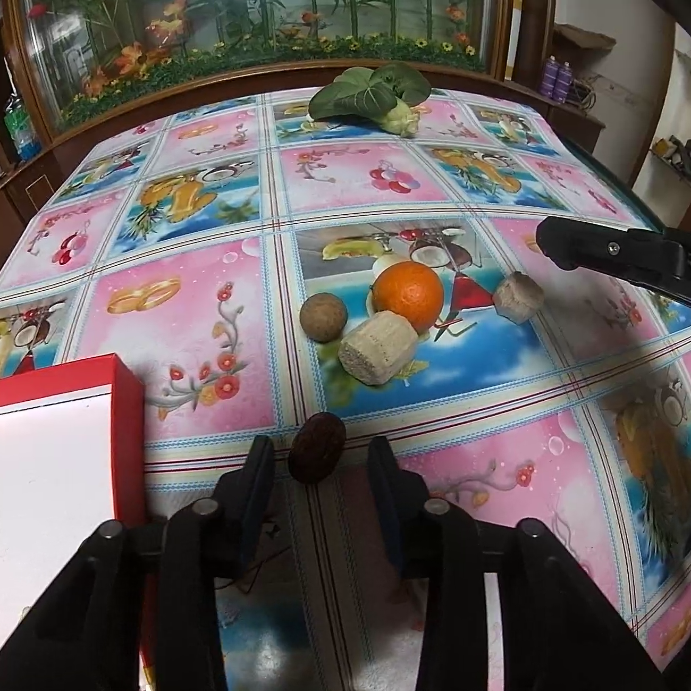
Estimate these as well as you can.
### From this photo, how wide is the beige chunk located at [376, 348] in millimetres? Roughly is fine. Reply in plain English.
Roughly 34mm.

